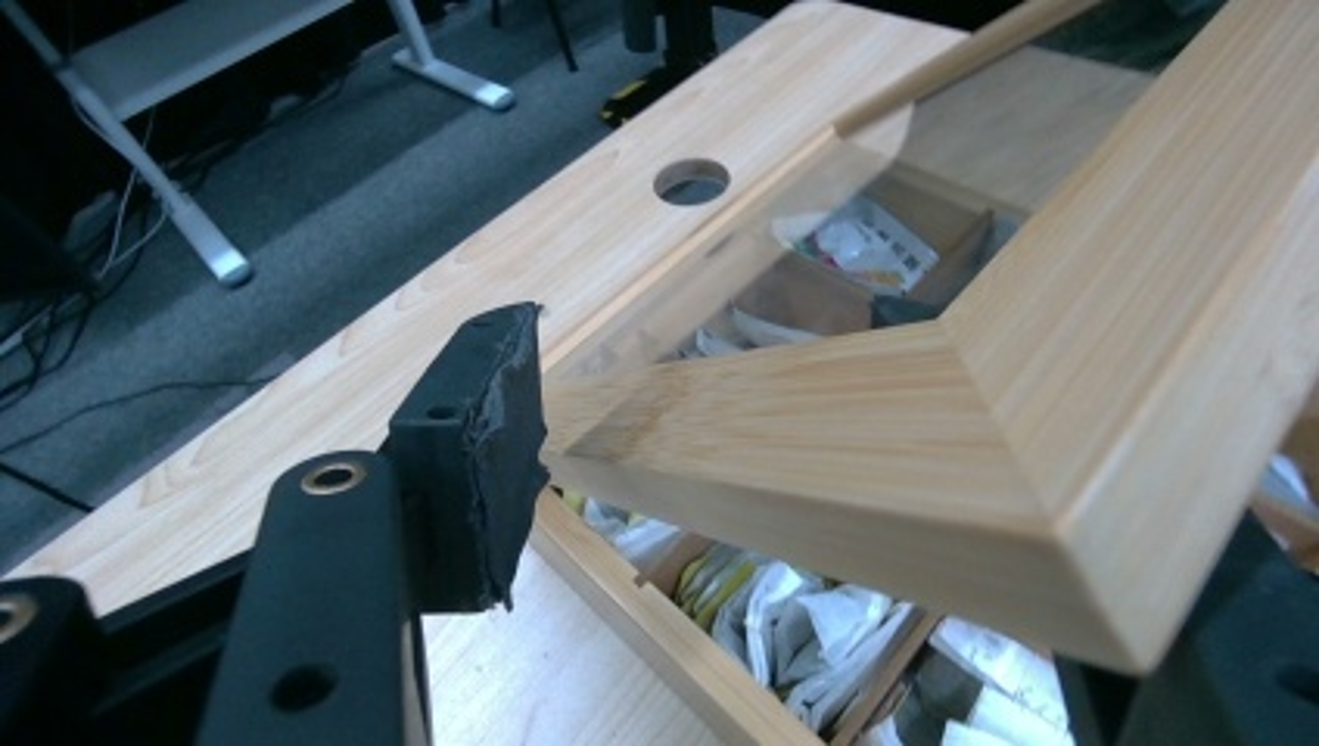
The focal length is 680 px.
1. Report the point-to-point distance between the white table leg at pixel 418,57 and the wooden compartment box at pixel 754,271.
The actual distance between the white table leg at pixel 418,57 and the wooden compartment box at pixel 754,271 is close to 192.4 cm.
